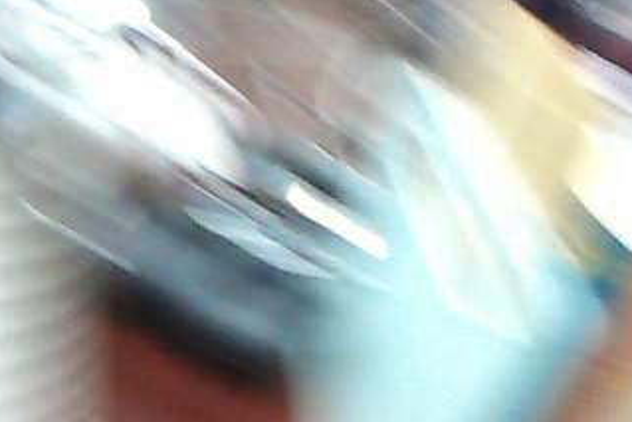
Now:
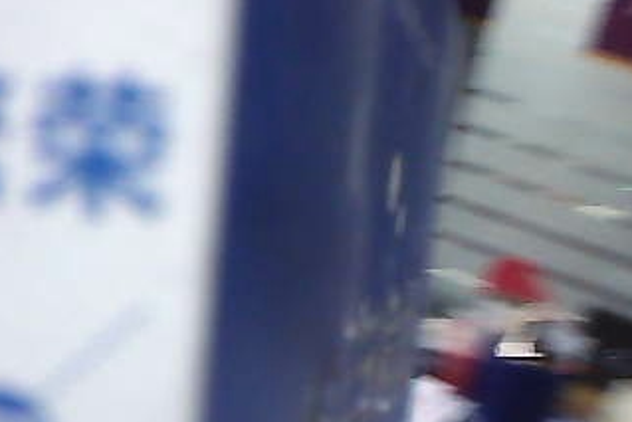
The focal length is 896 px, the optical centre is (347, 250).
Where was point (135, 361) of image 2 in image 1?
out of view
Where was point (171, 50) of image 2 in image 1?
out of view
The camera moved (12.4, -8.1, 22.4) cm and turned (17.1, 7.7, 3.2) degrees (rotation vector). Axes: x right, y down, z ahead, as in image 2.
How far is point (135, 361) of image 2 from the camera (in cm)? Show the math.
Same point in image 1: out of view, so can't triangulate
Estimated depth ≈ 5.3 cm
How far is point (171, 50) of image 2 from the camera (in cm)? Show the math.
Same point in image 1: out of view, so can't triangulate
Estimated depth ≈ 5.2 cm
